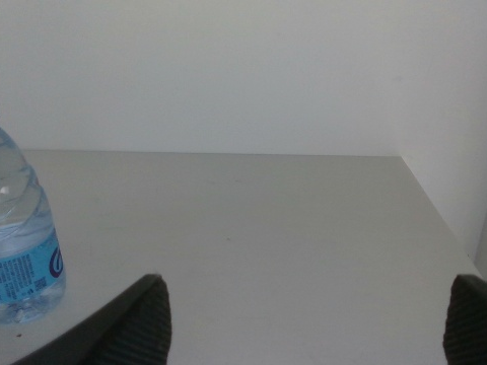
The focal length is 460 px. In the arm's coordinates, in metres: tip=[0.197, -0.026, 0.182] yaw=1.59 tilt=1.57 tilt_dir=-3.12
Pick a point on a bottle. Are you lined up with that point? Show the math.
Bottle: pixel (13, 264)
Spot straight below the gripper: below the picture
Error right in the picture ~ -0.191 m
Error up in the picture ~ 0.172 m
Picture right, in the arm's axes = (cos(yaw), sin(yaw)) = (cos(1.59), sin(1.59)) = (-0.019, 1.000)
Picture up, in the arm's axes = (-sin(yaw), cos(yaw)) = (-1.000, -0.019)
Move = error right * picture right + error up * picture up = -0.191 * (-0.019, 1.000) + 0.172 * (-1.000, -0.019) = (-0.168, -0.194) m
Target = tip + move = (0.197, -0.026) + (-0.168, -0.194) = (0.029, -0.220) m
Distance to move = sqrt((-0.168)**2 + (-0.194)**2) = 0.257 m
Lined up (within 0.02 m)? 0.257 >= 0.02, so no
